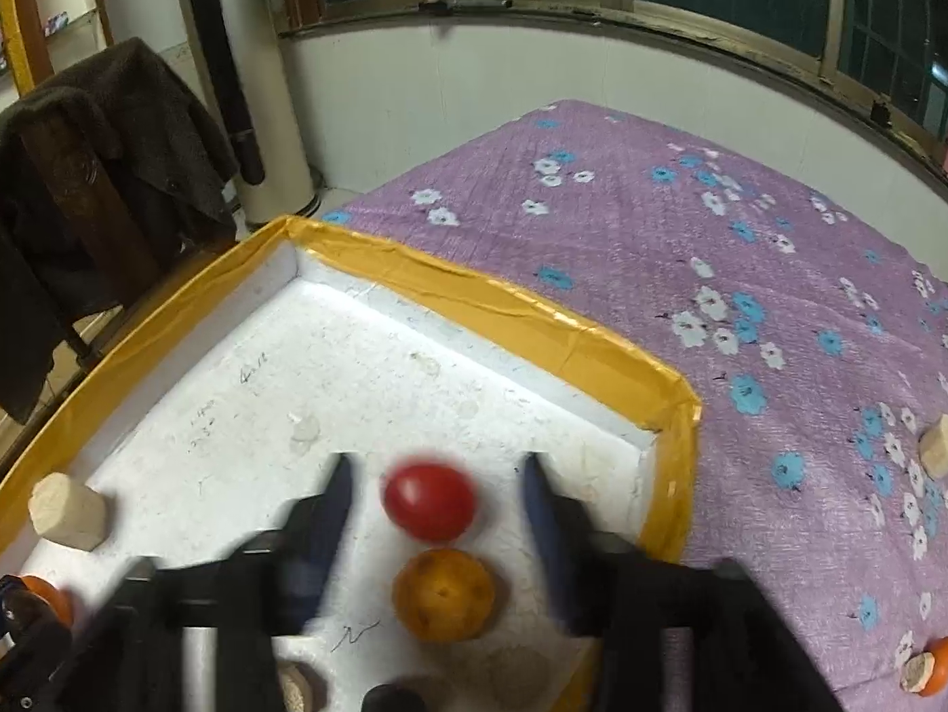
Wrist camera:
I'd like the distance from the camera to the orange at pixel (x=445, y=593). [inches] 4.2 in
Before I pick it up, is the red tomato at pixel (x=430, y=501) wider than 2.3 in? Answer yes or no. no
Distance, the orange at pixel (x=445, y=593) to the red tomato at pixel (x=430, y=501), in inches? 1.2 in
